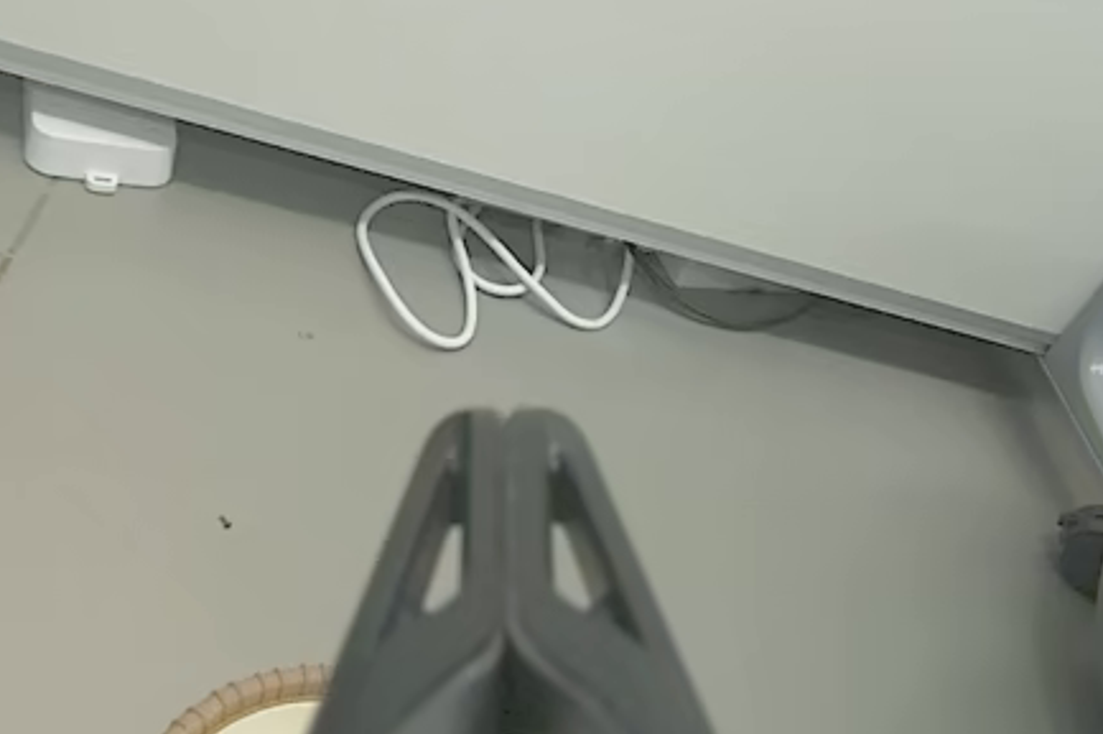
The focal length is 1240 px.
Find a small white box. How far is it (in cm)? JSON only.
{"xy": [105, 146], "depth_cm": 80.0}
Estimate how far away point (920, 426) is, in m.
0.918
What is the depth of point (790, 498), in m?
0.813
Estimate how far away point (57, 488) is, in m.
0.628
